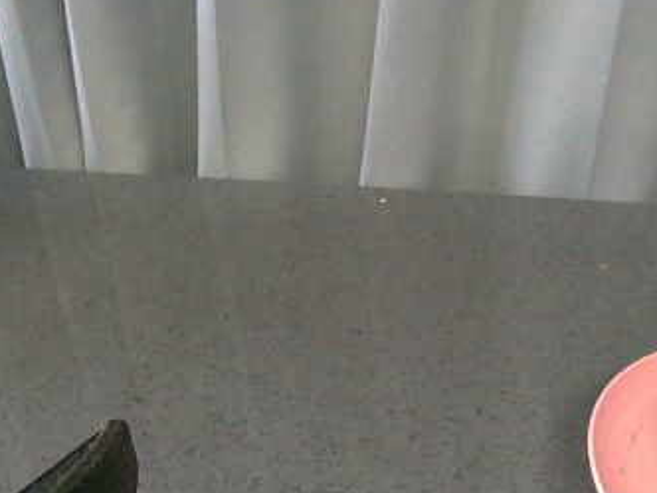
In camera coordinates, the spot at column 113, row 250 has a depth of 25.5 inches.
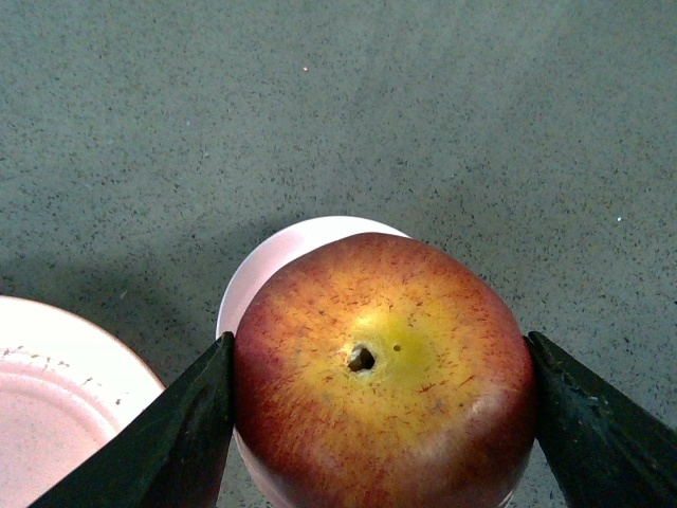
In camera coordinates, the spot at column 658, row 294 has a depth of 11.3 inches.
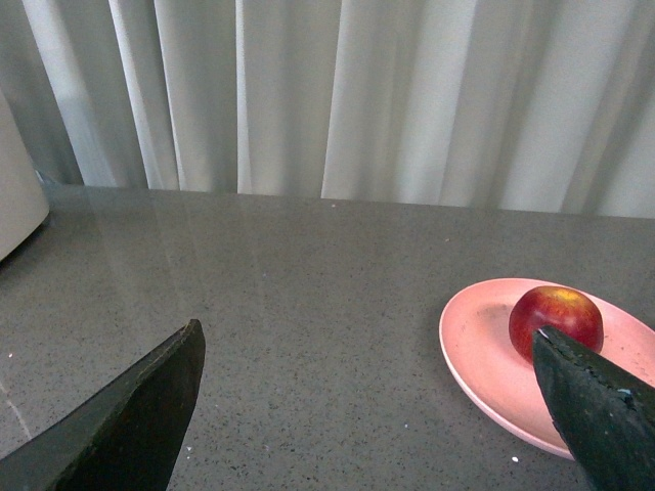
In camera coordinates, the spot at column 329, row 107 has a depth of 26.1 inches.
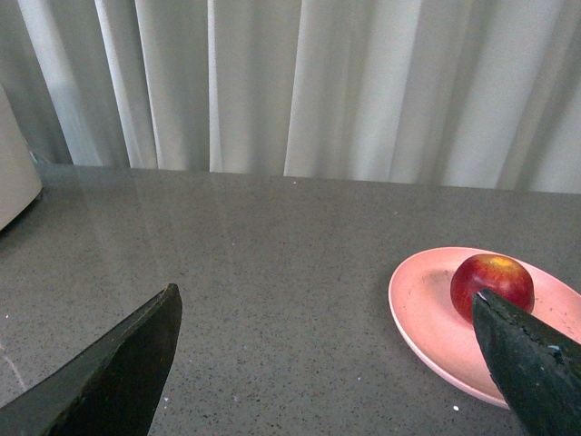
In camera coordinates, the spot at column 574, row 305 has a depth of 15.9 inches.
